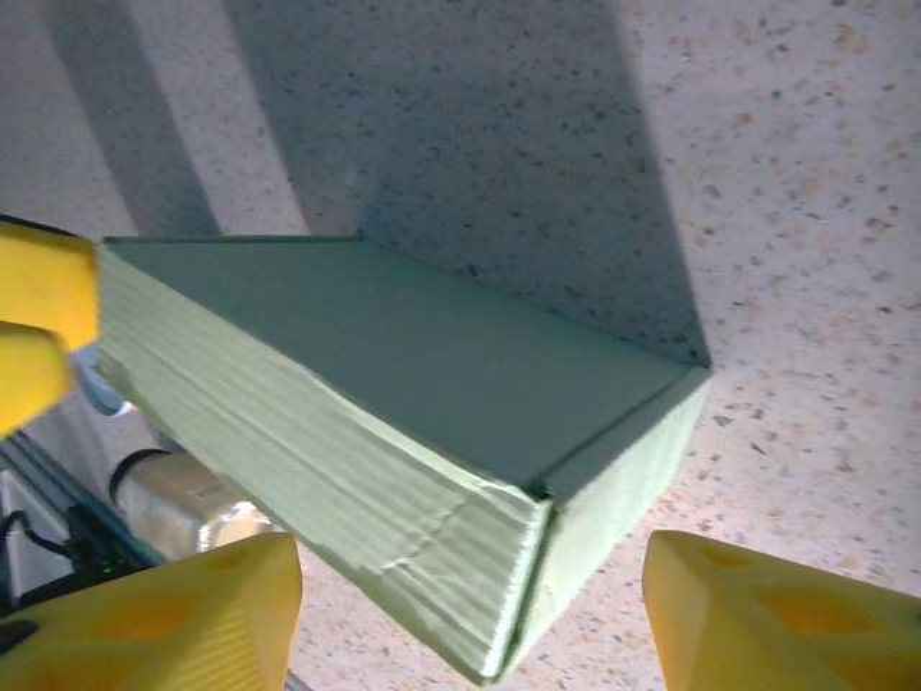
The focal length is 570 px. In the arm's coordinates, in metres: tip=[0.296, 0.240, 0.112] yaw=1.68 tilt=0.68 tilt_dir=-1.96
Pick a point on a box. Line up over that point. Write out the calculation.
Box: pixel (405, 432)
Where the gripper would land: (478, 555)
Offset right in the image ≈ -0.015 m
Offset up in the image ≈ 0.019 m
Image right, in the arm's axes = (cos(yaw), sin(yaw)) = (cos(1.68), sin(1.68)) = (-0.109, 0.994)
Image up, in the arm's axes = (-sin(yaw), cos(yaw)) = (-0.994, -0.109)
Move = offset right × image right + offset up × image up = -0.015 × (-0.109, 0.994) + 0.019 × (-0.994, -0.109) = (-0.017, -0.017) m
Target = tip + move = (0.296, 0.240) + (-0.017, -0.017) = (0.279, 0.223) m
Length of the move = √((-0.017)² + (-0.017)²) = 0.024 m
Lined up to begin with (within 0.02 m)? 0.024 ≥ 0.02, so no
